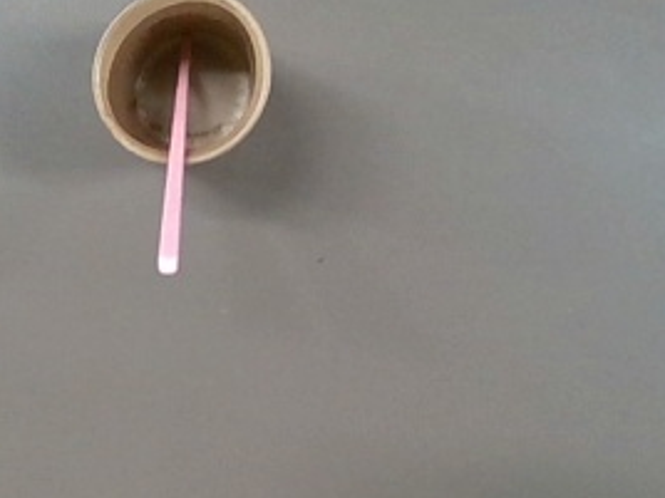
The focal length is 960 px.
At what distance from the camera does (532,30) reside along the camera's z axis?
0.58 m

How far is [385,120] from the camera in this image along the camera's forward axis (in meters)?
0.58

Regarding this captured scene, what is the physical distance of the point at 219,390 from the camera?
583mm

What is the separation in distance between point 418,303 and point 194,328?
13.6cm

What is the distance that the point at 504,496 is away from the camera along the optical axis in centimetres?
60.9

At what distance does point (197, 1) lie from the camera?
448mm

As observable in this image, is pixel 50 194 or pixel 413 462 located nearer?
pixel 50 194

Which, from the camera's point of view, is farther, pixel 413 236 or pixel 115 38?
pixel 413 236

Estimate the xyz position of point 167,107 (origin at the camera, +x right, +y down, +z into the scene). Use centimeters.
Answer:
(-9.7, -8.2, 55.6)

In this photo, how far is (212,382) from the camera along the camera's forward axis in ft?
1.91

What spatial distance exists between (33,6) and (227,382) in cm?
25.2

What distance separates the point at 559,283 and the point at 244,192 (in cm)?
19.7

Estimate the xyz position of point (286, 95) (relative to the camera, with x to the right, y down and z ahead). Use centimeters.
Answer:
(-2.8, -9.0, 57.2)

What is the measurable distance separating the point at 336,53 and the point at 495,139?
0.11 metres

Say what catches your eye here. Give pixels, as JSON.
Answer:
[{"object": "chopstick", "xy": [172, 179]}]

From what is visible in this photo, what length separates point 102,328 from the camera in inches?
22.50

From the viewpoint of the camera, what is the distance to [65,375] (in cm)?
57.2
